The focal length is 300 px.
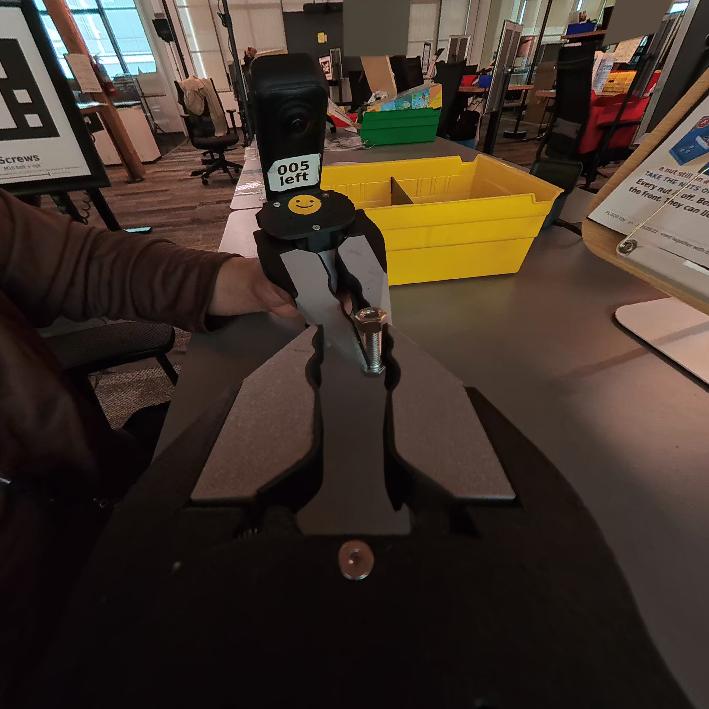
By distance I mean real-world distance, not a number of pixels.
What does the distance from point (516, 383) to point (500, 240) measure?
0.622ft

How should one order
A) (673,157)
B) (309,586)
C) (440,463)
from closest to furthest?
(309,586) < (440,463) < (673,157)

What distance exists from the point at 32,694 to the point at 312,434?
0.181ft

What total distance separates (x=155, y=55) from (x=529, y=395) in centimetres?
753.9

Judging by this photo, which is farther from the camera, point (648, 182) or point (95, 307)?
point (95, 307)

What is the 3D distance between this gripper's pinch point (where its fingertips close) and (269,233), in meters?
0.11

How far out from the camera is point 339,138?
1.27 m

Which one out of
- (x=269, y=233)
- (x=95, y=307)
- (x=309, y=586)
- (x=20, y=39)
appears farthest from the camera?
(x=20, y=39)

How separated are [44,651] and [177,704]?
32.0cm

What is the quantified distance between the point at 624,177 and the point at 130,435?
64.8cm

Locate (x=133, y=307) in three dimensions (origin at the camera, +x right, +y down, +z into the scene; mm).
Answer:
(-254, -54, 342)

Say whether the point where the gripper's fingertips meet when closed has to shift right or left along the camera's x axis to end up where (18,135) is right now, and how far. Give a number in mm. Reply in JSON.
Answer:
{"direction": "left", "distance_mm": 602}

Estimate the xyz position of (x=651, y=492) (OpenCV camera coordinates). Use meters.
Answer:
(0.193, 0.089, 0.193)

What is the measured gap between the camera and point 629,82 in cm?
209.0

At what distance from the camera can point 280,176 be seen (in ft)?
0.73

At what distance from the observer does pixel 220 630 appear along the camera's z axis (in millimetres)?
42

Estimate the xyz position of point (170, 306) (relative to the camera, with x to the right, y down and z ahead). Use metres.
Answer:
(-0.204, -0.053, 0.329)

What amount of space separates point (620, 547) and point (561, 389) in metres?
0.12

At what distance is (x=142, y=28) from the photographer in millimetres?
4700

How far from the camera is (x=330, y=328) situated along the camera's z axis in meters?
0.18

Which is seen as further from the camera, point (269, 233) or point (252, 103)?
point (269, 233)

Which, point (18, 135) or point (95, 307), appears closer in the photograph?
point (95, 307)

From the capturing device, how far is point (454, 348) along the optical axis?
30.0 cm

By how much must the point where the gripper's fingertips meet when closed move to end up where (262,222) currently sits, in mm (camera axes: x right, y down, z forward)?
(-67, -84, 67)

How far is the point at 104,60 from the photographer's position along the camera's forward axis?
15.179ft

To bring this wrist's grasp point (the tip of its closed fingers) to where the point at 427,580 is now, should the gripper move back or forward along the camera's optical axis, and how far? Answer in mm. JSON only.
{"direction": "back", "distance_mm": 106}

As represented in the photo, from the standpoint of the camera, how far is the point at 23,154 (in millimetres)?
541
